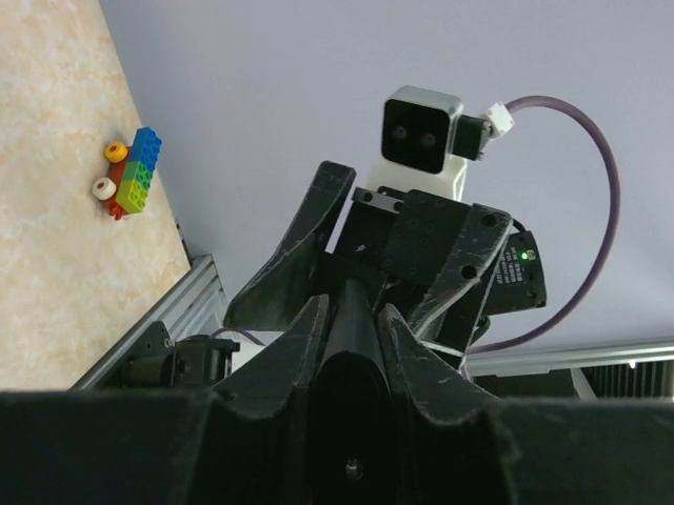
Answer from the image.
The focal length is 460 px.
(1) Say whether the spot at (x=133, y=444) sits closer to the lens than the spot at (x=476, y=295) does. (yes/no)
Solution: yes
(2) Say whether the spot at (x=74, y=124) sits closer to the lens than the spot at (x=413, y=127) does. (yes/no)
Solution: no
(3) Say whether the spot at (x=163, y=350) sits closer to the lens than the spot at (x=90, y=329) does. (yes/no)
Solution: no
